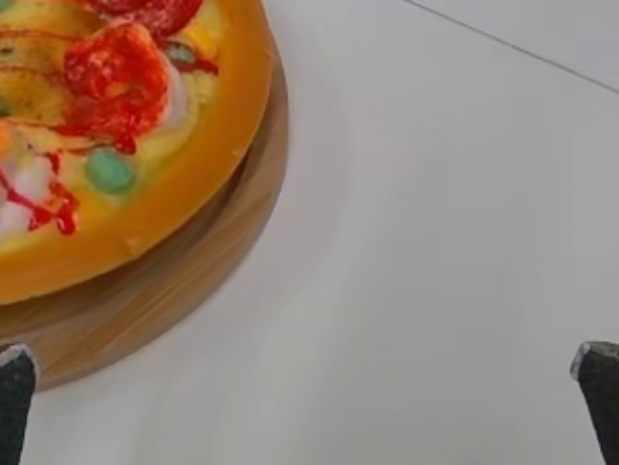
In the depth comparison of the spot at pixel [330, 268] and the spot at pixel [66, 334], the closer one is the spot at pixel [66, 334].
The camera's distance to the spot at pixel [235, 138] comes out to 201 mm.
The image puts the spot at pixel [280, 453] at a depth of 191 mm.
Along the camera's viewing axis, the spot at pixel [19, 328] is 180 mm out.
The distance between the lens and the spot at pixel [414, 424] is 203 mm.
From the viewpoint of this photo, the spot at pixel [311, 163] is 241 mm away.
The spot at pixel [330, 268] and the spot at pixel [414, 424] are 48 mm apart.
